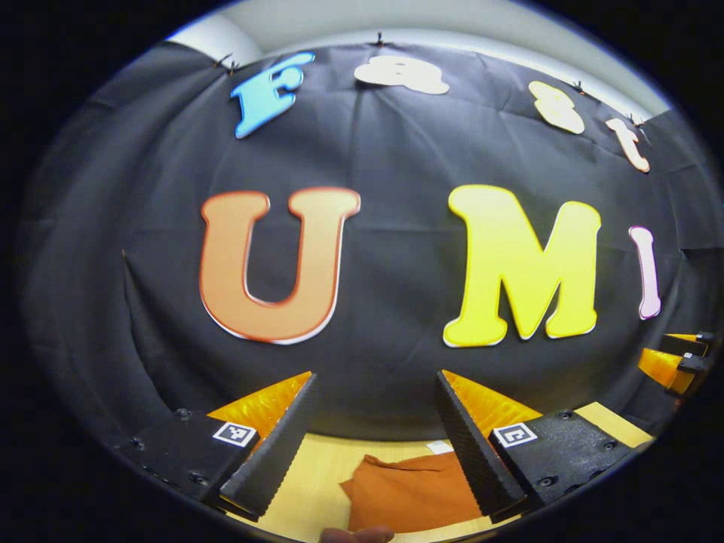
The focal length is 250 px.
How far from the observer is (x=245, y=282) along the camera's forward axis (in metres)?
0.39

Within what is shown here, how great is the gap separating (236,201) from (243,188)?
0.03 metres

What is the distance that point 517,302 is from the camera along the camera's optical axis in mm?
344

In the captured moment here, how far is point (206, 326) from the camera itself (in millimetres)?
390

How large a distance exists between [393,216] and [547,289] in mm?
316

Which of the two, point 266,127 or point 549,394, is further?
point 266,127

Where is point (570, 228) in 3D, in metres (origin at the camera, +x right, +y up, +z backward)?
(0.405, 0.100, -0.334)

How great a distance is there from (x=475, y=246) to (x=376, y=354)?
257mm

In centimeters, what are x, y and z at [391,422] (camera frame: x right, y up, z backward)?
(4.8, -33.0, -37.6)

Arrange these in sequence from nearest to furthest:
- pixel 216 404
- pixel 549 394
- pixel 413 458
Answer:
pixel 549 394
pixel 413 458
pixel 216 404

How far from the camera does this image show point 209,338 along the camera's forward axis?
39.0cm

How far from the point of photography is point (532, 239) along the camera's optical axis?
348 mm

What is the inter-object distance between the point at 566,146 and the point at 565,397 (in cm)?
66.9

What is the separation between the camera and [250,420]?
8.1 centimetres

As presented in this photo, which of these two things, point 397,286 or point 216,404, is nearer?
point 397,286

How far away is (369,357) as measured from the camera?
368mm

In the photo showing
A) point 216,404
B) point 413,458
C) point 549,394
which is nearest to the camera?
point 549,394

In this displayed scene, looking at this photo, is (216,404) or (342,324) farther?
(216,404)

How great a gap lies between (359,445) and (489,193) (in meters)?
0.66

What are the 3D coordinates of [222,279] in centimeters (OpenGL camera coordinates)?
(-26.2, -1.5, -39.5)

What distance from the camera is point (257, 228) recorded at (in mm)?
404

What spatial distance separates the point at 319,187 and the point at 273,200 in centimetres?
9.1

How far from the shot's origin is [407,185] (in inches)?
14.97
